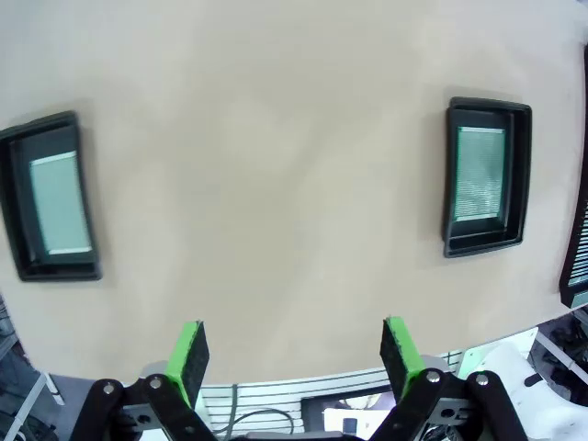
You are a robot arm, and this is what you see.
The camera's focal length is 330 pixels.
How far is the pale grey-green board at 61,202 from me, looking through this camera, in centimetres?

The pale grey-green board at 61,202 sits about 32.6cm away.

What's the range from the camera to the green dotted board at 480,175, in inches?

14.8in or so.

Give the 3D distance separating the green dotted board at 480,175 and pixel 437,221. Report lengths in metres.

Around 0.084m, point to point.

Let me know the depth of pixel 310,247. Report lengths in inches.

Its depth is about 15.0in.

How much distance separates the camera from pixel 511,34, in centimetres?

Estimated at 32.3cm.

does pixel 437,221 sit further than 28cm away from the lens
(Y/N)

Y

